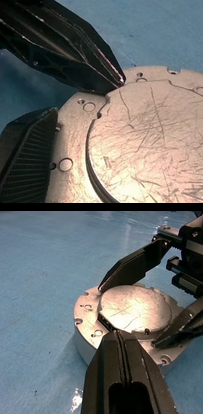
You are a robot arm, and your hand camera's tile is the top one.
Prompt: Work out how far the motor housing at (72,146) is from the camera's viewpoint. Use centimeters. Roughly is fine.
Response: I'd estimate 10cm.

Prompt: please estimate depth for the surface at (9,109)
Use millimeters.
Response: I'd say 169mm.

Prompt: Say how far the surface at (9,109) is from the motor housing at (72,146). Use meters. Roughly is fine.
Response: Looks like 0.09m.

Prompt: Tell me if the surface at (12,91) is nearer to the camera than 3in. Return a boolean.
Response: false

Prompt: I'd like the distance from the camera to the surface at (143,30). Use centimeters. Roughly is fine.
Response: The camera is 21cm from the surface at (143,30).

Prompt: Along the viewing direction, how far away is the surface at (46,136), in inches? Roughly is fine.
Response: 3in from the camera.

